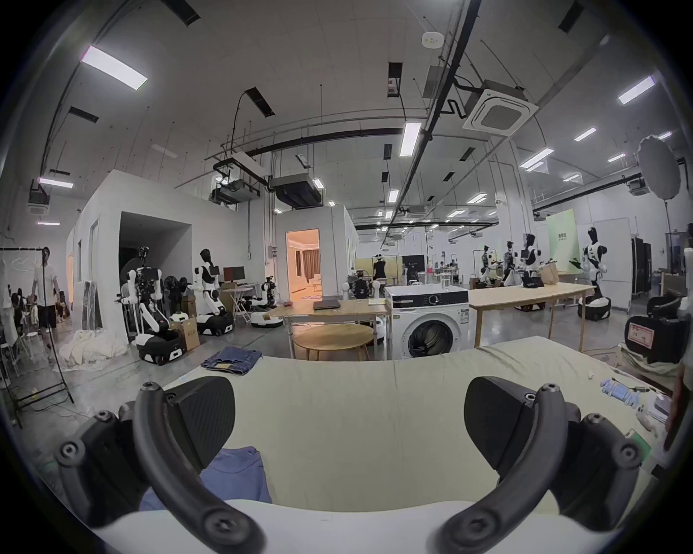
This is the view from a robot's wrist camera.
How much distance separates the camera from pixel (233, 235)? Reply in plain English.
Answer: Seen from the camera, pixel (233, 235) lies at a depth of 5.35 m.
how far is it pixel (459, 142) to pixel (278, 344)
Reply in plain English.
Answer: Pixel (459, 142) and pixel (278, 344) sit about 7.77 m from each other.
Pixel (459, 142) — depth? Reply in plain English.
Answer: From where the picture was taken, pixel (459, 142) is about 5.29 m away.
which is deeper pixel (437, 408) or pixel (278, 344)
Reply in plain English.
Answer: Depth comparison of pixel (437, 408) and pixel (278, 344): the farther is pixel (278, 344).
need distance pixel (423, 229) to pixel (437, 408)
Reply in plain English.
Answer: The vector from pixel (423, 229) to pixel (437, 408) has a length of 8.04 m.
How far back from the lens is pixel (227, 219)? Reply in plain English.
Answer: From the lens, pixel (227, 219) is about 5.10 m away.
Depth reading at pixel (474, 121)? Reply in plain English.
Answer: The photo places pixel (474, 121) at a depth of 2.17 m.
